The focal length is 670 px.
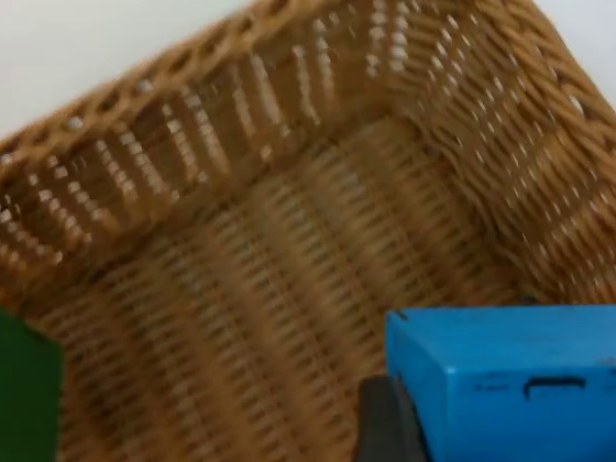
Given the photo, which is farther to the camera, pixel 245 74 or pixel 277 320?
pixel 277 320

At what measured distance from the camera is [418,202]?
261mm

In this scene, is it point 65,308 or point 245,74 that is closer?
point 245,74

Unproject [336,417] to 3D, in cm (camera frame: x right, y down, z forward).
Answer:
(1.0, 6.7, 24.0)

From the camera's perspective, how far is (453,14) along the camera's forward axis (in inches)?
9.19

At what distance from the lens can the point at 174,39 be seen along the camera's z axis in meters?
0.289

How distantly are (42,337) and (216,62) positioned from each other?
0.104 metres

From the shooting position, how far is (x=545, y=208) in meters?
0.237

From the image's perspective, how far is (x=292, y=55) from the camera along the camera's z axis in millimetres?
232

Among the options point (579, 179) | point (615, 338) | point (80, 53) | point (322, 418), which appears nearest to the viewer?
point (615, 338)

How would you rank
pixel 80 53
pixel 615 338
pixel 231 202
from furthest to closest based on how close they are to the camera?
pixel 80 53 > pixel 231 202 > pixel 615 338

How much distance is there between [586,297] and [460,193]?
5.9 centimetres

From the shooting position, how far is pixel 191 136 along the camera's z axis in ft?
0.781

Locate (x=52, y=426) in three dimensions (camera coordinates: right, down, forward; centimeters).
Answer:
(-8.0, 6.1, 20.9)

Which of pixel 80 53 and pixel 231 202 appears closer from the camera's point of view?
pixel 231 202

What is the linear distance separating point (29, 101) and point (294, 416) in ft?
0.556

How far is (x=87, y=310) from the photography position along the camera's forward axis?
9.81 inches

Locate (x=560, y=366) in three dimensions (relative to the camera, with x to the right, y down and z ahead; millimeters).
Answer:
(34, 18, 91)

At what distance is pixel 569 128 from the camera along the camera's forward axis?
21.5 cm

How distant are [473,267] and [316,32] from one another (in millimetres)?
104

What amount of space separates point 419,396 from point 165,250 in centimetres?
17.1

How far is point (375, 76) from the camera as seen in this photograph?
25.9 centimetres

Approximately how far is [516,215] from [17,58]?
21.5cm
